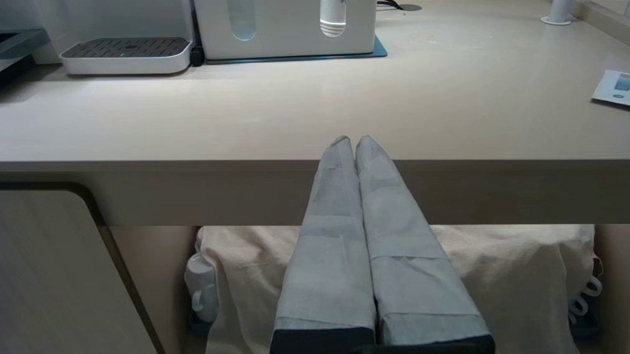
Does the spot at pixel (469, 100) appear closer to the camera than the spot at pixel (578, 137) in this picture?
Answer: No.
I wonder if the spot at pixel (56, 331) is further away from the camera than the spot at pixel (515, 98).
Answer: Yes.
What's the depth of the spot at pixel (621, 325) in this frame?
Answer: Approximately 715 mm.
Less than 900 mm from the camera: is that where the spot at pixel (242, 135) is?
Answer: Yes.
For this image, is the spot at pixel (185, 333) less than 2000 mm away from the camera?
Answer: Yes.
What's the length of the vector from the spot at pixel (56, 331) to the spot at pixel (185, 333)?
Answer: Approximately 217 mm.
